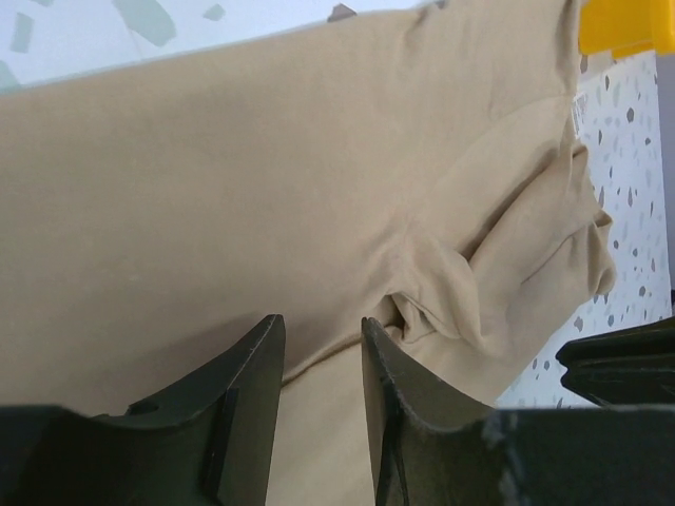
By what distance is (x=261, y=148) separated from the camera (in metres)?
0.156

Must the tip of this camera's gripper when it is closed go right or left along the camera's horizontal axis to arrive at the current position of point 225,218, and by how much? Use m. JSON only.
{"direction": "left", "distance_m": 0.035}

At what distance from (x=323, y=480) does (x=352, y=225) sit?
0.119 meters

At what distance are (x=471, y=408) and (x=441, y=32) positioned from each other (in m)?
0.190

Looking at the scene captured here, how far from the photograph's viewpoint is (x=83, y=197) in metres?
0.122

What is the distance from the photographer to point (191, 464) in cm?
5.5

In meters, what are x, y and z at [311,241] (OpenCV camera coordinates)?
(-0.014, -0.006, 0.173)

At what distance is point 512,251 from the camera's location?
0.768 ft

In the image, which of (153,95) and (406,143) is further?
(406,143)

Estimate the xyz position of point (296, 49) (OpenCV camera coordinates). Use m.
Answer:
(-0.019, -0.082, 0.161)

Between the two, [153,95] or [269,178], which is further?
[269,178]

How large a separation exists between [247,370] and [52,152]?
8.7 centimetres

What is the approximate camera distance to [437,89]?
203 mm

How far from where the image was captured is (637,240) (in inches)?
17.30

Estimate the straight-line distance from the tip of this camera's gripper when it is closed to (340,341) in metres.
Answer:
0.041

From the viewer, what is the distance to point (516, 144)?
9.92 inches

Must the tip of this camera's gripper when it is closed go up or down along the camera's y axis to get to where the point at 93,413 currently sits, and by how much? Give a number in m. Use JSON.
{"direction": "down", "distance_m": 0.025}

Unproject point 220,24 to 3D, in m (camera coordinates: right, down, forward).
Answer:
(-0.044, -0.082, 0.144)

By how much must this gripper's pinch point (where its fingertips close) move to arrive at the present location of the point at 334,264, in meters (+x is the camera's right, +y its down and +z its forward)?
(0.004, -0.021, 0.031)

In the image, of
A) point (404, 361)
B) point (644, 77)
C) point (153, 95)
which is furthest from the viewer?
point (644, 77)

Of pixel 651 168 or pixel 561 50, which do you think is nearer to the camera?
pixel 561 50

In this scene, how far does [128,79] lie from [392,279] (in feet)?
0.407

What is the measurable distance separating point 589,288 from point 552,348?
2.26 inches

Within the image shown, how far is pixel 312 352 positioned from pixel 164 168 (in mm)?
94

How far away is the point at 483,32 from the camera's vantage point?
0.225 meters

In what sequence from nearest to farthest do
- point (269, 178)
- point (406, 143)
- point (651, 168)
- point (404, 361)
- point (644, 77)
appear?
point (404, 361) → point (269, 178) → point (406, 143) → point (644, 77) → point (651, 168)

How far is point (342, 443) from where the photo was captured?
19.6cm
